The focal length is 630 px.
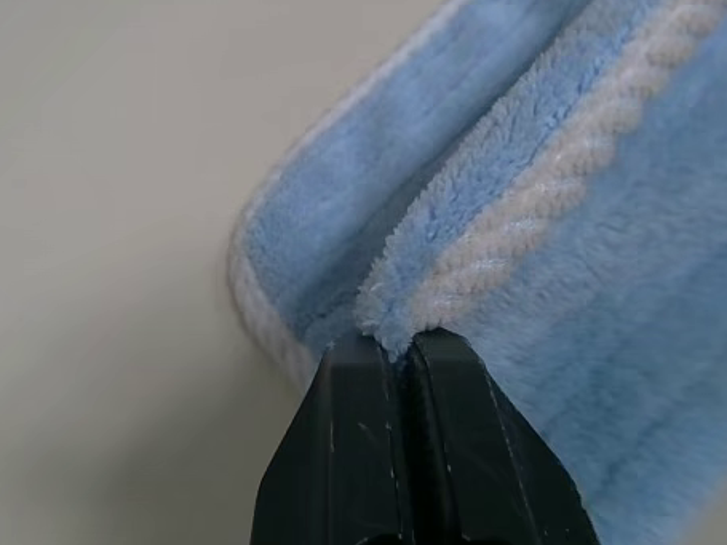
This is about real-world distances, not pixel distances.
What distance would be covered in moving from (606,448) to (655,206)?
45mm

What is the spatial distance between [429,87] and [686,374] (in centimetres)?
8.3

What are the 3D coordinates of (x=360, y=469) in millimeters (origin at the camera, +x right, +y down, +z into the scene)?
(0, 20, 63)

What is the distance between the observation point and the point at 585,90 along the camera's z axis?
11.2 centimetres

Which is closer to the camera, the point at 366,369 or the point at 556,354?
the point at 366,369

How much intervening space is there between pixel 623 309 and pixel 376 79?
81mm

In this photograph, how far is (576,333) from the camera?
0.365ft

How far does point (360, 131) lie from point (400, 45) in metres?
0.04

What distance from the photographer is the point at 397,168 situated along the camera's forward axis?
142 millimetres

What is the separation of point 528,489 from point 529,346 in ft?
0.15

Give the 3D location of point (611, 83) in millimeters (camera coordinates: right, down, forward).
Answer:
(43, -33, 112)

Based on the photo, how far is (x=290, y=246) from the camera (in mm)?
146

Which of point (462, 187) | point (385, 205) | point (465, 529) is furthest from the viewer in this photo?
point (385, 205)

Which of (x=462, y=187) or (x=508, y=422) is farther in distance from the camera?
(x=462, y=187)

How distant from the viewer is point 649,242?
0.12 meters

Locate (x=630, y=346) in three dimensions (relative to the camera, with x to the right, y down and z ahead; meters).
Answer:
(0.047, 0.013, 0.113)

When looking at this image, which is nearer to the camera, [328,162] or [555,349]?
[555,349]

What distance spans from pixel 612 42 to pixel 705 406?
6.6 centimetres

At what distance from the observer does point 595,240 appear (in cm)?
11.2

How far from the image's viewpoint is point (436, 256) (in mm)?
95

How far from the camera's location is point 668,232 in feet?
0.39

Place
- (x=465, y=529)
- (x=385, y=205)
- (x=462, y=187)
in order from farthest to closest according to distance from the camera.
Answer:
(x=385, y=205), (x=462, y=187), (x=465, y=529)

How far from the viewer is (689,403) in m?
0.11
